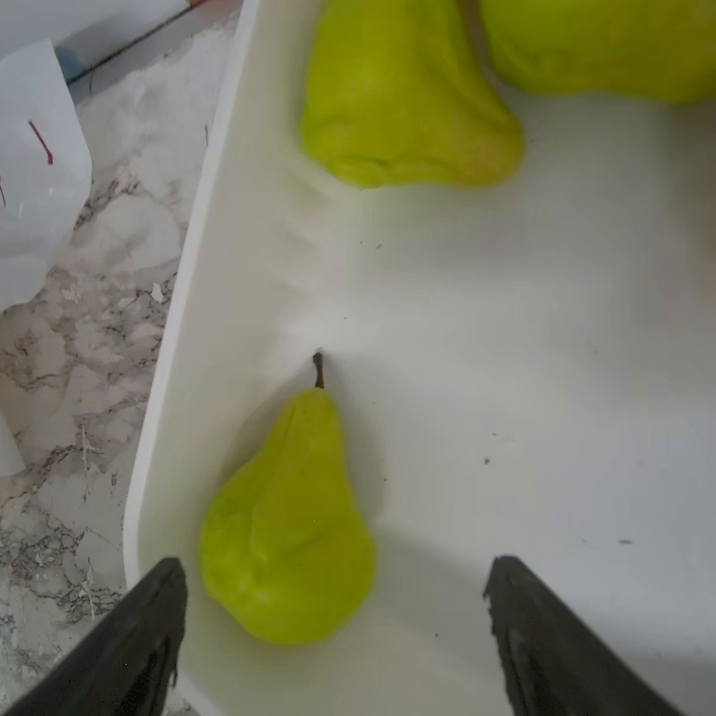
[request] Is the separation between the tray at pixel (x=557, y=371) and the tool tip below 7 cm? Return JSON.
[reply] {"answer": false}
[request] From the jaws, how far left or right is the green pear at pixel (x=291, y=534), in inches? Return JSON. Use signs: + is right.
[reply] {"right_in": -0.5}
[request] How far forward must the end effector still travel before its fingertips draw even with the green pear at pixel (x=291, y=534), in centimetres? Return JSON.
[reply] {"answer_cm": 4.2}
